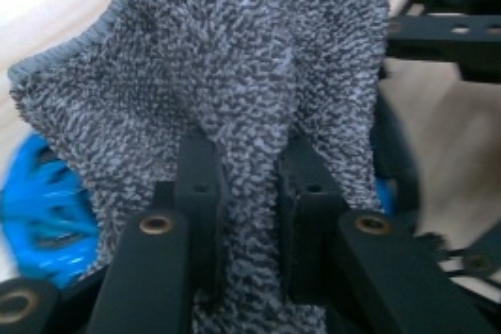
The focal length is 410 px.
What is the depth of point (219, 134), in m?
0.089
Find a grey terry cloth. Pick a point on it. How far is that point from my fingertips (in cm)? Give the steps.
Where the fingertips would meet: pixel (234, 161), depth: about 11.4 cm
Grey terry cloth: pixel (230, 48), depth: about 8.8 cm
Ahead = object depth - fingertip depth = 8.8 - 11.4 = -2.6 cm
Right of the fingertips: about -0.3 cm
Down from the fingertips: about -2.6 cm
Distance = sqrt(ahead^2 + right^2 + down^2) = sqrt((-2.6)^2 + (-0.3)^2 + (-2.6)^2) = 3.7 cm
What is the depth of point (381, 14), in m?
0.096
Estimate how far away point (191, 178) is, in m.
0.078
